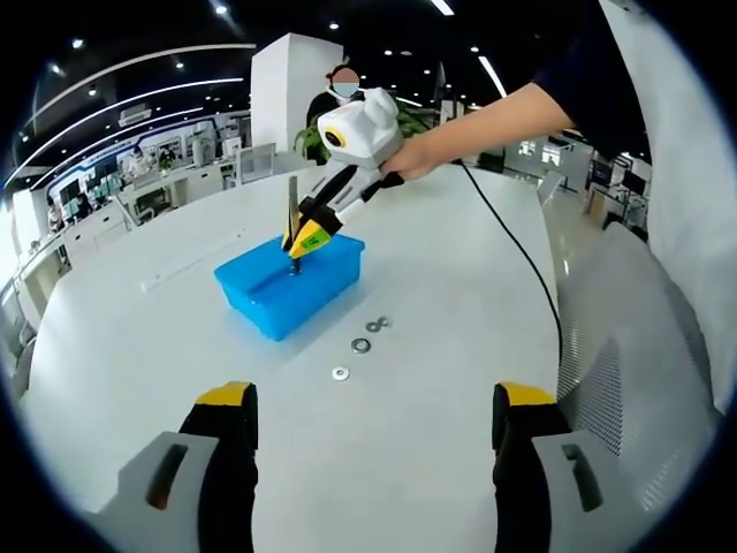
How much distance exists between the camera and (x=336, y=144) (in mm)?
225

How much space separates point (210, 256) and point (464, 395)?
0.463 meters

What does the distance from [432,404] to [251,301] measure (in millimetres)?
188

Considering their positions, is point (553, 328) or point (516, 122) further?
point (553, 328)

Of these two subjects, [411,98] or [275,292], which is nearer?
[275,292]

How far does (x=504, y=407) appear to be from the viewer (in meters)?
0.079

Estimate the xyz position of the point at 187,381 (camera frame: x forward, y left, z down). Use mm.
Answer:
(176, 189, 105)

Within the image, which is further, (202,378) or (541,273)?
(541,273)

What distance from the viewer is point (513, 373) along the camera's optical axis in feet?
0.667

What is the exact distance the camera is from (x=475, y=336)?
0.816 ft

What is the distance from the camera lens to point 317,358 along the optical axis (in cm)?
22.3

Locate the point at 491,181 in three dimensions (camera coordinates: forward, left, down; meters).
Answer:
(1.158, -0.651, -0.533)

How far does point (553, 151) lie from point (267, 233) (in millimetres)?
6659

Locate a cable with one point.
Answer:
(525,254)

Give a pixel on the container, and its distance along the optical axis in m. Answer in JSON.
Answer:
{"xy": [289, 294], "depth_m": 0.227}

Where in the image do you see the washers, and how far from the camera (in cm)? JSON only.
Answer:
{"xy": [363, 343], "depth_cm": 24.2}

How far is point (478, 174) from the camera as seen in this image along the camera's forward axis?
1314mm

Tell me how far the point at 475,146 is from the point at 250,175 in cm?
259.1

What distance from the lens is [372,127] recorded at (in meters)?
0.209

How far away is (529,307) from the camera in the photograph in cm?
28.9
